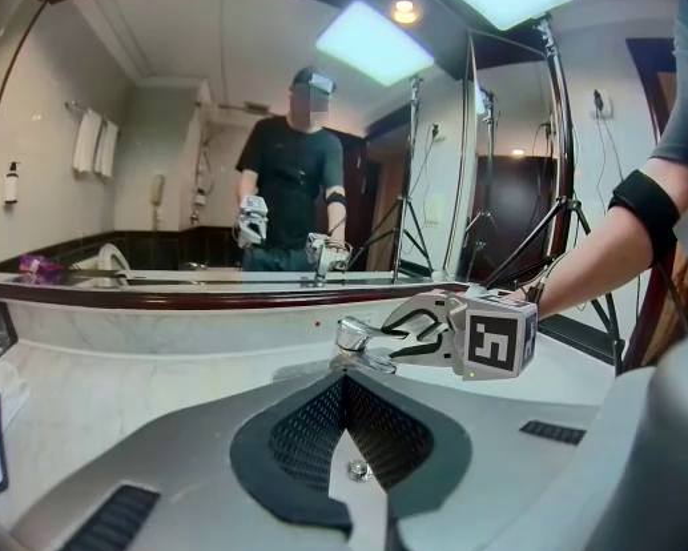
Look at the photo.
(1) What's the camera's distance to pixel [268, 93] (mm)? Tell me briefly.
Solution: Depth: 1363 millimeters.
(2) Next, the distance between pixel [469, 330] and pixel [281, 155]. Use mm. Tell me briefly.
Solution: They're about 1007 millimeters apart.
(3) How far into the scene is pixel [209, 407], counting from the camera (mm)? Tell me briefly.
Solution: Depth: 62 millimeters.
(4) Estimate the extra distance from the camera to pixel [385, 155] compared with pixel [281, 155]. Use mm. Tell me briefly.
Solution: Approximately 961 millimeters.
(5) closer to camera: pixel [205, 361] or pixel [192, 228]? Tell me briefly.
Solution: The nearer one is pixel [205, 361].
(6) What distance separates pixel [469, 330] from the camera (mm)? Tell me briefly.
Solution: 189 millimeters or so.
